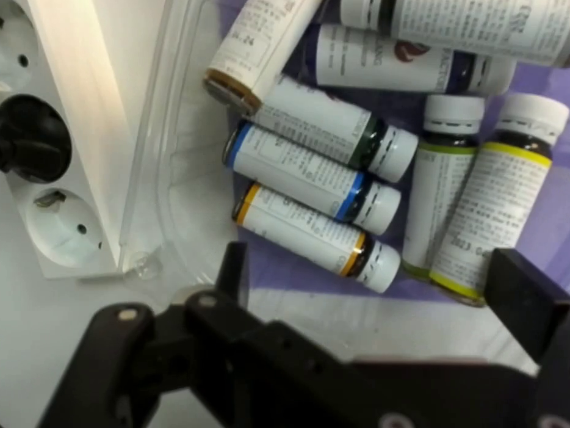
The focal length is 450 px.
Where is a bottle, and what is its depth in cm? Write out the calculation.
Position in the image: (513, 160)
Edge pixels: (455, 297), (541, 96)
Span in the image = √((541 − 455)² + (297 − 96)²) = 219 px
Physical span ≈ 7.8 cm
Depth = focal length × physical span ÷ span in the image = 450 × 7.8 ÷ 219 = 16.0 cm
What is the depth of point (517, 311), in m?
0.140
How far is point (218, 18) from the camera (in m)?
0.201
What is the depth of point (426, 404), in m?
0.084
